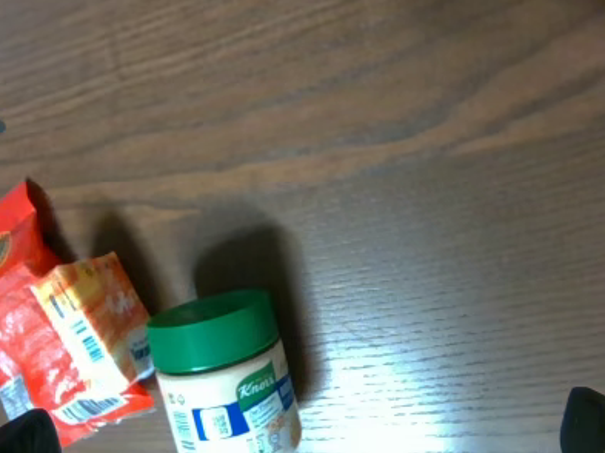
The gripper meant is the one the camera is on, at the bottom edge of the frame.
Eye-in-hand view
<question>In this image, how far are the gripper's fingertips from the jar at (214, 339)? Report lengths in mm.</question>
<answer>141</answer>
